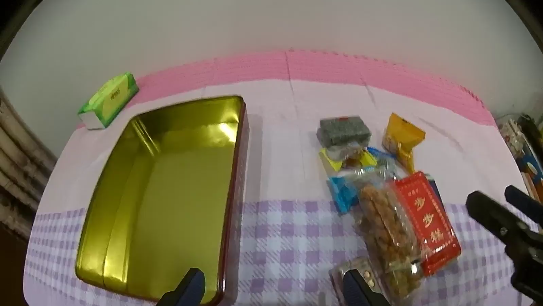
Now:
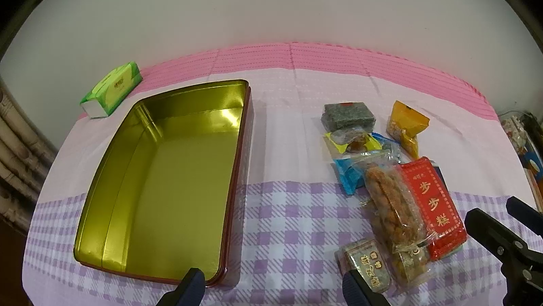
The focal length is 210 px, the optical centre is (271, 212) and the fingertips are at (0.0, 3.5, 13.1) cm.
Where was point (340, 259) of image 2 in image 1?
[335, 277]
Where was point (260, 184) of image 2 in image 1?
[256, 203]
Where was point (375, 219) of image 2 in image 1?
[369, 237]
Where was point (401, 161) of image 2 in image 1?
[397, 176]
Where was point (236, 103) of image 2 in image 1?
[232, 119]
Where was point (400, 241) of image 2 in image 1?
[393, 260]
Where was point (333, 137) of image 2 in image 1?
[329, 154]
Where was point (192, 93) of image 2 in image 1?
[187, 109]
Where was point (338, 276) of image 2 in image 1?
[332, 293]
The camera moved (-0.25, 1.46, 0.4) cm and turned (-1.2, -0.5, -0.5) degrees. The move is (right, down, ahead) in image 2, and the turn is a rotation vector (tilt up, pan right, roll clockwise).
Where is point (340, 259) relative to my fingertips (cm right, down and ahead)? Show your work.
Match in image 1: (335, 277)
Lens distortion: too large to triangulate
Depth by eye ≈ 17.9 cm
Right of the camera ≈ 6.2 cm
Down from the camera ≈ 4.3 cm
Offset = (right, down, depth) - fingertips = (6.2, 4.3, 17.9) - (0.0, 3.5, 13.1) = (6.2, 0.8, 4.8) cm
Is that point where the fingertips would close? no
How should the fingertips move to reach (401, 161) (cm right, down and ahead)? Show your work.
Match in image 1: (397, 176)
Lens distortion: too large to triangulate
Depth by eye ≈ 21.2 cm
Right of the camera ≈ 15.7 cm
Down from the camera ≈ -6.2 cm
Offset = (right, down, depth) - fingertips = (15.7, -6.2, 21.2) - (0.0, 3.5, 13.1) = (15.7, -9.7, 8.1) cm
Is that point where the fingertips would close? no
